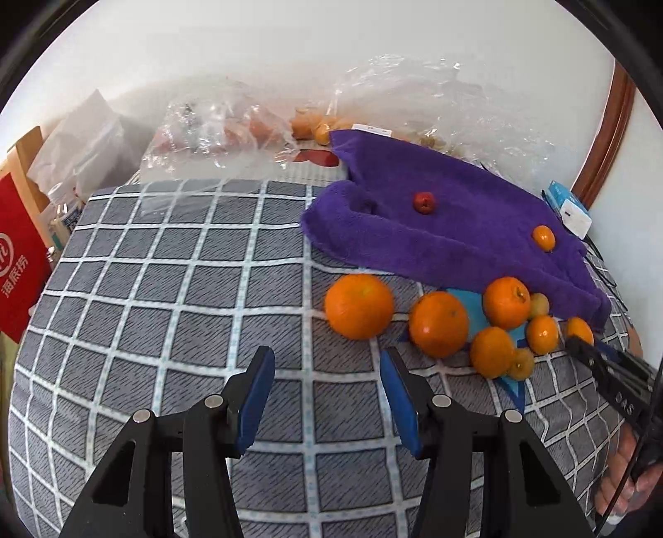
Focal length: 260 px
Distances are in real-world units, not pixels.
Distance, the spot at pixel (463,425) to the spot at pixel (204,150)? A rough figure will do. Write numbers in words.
three hundred millimetres
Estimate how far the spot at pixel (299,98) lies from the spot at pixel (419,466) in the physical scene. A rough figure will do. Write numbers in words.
four hundred seventy-eight millimetres
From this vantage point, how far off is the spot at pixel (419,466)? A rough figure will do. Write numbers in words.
one hundred four millimetres
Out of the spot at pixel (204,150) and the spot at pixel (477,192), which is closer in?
the spot at pixel (204,150)
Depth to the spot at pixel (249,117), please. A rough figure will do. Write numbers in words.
two hundred thirty-seven millimetres
